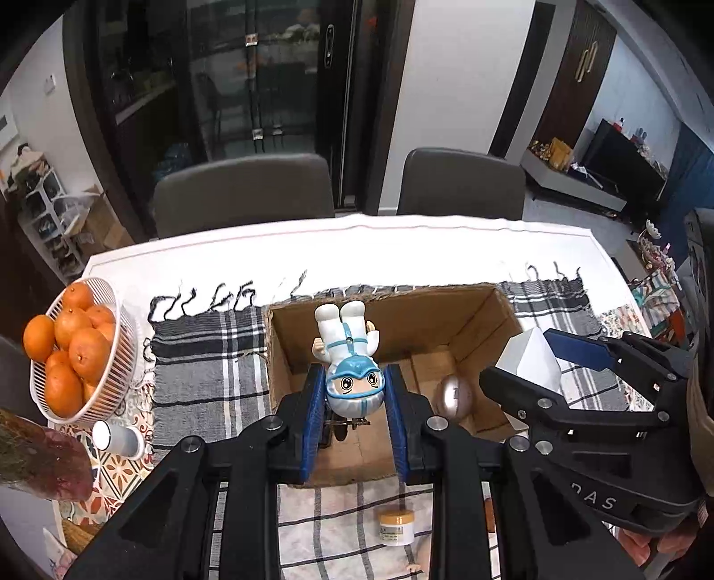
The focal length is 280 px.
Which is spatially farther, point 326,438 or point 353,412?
point 326,438

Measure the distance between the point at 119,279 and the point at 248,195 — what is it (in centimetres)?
31.6

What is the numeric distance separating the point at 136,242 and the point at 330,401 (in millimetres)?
1827

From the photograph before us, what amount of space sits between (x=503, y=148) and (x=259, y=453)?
3312mm

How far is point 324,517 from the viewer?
24.8 centimetres

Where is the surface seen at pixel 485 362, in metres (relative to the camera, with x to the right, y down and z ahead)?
(0.158, 0.071, 0.297)

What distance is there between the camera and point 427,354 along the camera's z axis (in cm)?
36.0

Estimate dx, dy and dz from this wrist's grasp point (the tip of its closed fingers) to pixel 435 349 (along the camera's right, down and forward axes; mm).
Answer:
(114, 28, 235)

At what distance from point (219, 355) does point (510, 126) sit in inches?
124.74

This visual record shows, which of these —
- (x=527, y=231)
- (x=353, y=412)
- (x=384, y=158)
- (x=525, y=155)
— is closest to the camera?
(x=353, y=412)

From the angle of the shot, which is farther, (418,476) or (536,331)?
(536,331)

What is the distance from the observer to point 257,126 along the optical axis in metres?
1.08

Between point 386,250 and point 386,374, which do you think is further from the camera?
point 386,250

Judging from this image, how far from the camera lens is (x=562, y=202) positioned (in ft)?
6.85

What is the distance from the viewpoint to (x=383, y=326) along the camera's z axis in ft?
0.93

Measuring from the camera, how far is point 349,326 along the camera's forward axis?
122 millimetres

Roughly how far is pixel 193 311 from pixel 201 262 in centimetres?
10.4

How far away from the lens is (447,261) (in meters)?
0.48

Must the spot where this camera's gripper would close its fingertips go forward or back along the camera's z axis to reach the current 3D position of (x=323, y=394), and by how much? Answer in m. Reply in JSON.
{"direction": "back", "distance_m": 0.018}

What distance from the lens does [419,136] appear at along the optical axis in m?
1.15

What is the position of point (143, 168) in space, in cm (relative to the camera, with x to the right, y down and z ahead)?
(-132.8, -85.1, 118.6)

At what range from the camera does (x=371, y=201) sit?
1477 mm

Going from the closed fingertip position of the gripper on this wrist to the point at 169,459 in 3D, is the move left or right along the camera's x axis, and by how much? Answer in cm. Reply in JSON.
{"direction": "left", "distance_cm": 5.4}

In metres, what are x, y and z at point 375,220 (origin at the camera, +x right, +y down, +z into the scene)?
(0.042, -0.163, 0.521)

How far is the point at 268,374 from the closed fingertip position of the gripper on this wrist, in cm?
8.9

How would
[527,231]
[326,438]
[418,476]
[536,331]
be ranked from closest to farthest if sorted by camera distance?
[418,476], [536,331], [326,438], [527,231]

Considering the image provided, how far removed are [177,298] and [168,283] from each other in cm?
4.6
